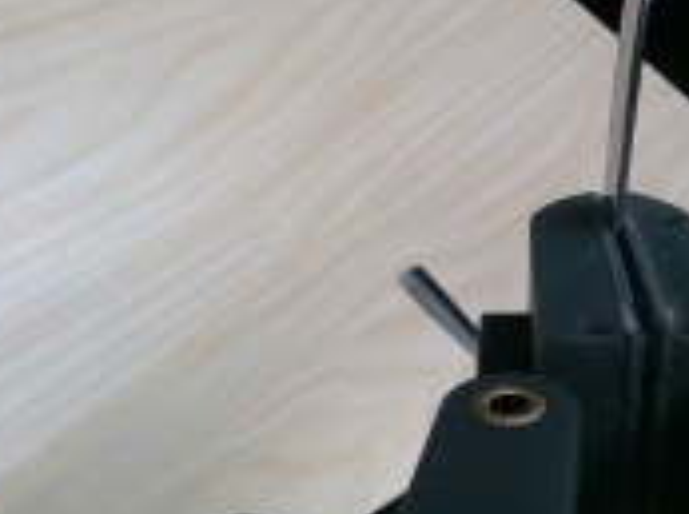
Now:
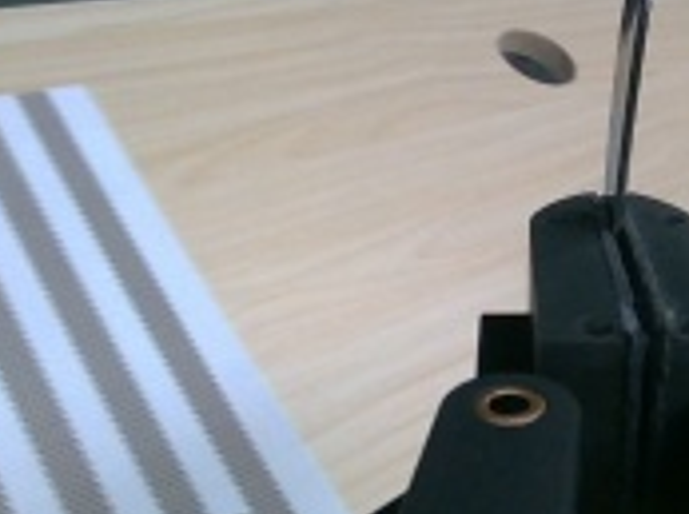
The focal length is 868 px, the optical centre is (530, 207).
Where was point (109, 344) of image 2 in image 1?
out of view
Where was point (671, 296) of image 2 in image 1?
on the gripper
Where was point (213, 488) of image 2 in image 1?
out of view
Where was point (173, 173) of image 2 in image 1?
out of view
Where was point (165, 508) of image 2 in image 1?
out of view
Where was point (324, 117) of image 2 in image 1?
out of view
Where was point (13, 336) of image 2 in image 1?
out of view
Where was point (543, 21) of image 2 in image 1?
out of view
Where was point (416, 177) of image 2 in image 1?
out of view
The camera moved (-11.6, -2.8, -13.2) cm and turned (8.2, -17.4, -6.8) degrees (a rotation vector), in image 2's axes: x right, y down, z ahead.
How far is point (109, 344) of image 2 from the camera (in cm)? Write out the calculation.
Same point in image 1: out of view, so can't triangulate
Depth: about 28.5 cm
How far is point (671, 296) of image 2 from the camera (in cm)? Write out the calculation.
Same point in image 1: it moves with the camera, so can't triangulate
Depth: about 8.4 cm
